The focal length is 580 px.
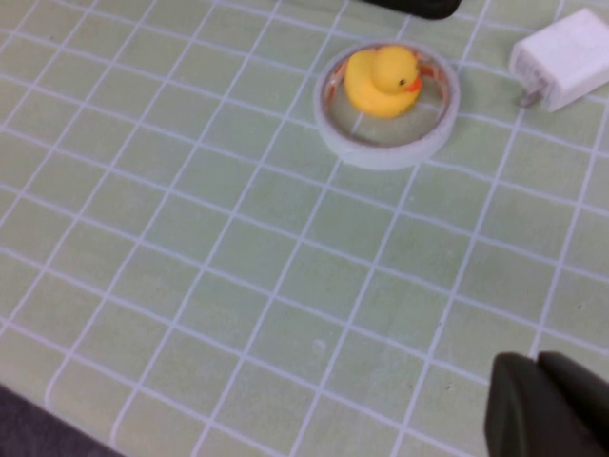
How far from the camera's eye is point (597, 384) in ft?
0.329

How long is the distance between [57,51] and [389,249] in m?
0.274

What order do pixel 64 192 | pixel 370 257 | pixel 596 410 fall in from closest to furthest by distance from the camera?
pixel 596 410 < pixel 370 257 < pixel 64 192

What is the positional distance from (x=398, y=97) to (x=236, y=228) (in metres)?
0.122

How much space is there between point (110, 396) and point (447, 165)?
8.91 inches

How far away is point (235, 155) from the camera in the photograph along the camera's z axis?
0.358 metres

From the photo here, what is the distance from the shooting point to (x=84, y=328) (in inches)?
12.67

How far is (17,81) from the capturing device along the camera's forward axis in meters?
0.401

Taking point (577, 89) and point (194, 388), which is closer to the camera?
point (194, 388)

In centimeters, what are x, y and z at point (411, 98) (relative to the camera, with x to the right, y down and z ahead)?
(6.4, -8.5, 34.3)

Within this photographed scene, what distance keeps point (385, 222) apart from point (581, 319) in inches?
4.39

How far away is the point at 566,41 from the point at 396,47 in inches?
3.87

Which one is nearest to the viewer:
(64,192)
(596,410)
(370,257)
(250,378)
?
(596,410)

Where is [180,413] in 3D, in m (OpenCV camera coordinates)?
(-0.062, 0.088, 0.297)

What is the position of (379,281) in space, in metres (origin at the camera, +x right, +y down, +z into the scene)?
(0.042, 0.022, 0.314)

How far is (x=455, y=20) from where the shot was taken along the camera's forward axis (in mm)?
382

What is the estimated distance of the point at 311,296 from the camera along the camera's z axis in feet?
1.032

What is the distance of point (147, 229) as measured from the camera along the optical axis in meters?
0.343

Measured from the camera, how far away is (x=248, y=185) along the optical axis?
348 millimetres

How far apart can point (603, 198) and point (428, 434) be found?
16.1cm

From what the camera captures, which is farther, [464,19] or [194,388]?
[464,19]

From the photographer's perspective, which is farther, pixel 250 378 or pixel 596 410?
pixel 250 378

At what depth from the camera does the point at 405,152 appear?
333 mm
